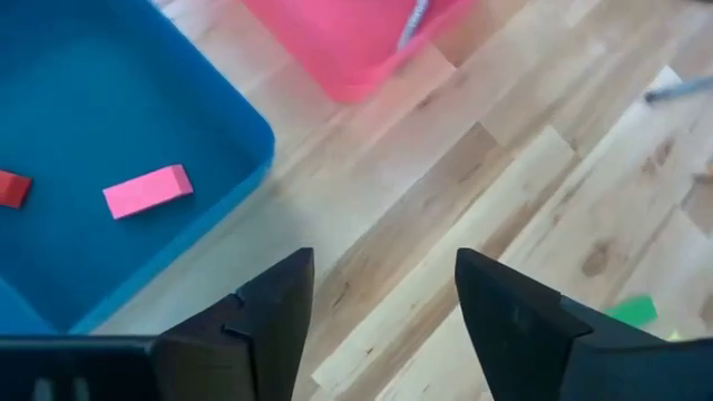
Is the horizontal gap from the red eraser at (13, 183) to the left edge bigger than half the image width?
No

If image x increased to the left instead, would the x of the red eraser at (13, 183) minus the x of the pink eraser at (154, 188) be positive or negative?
Positive

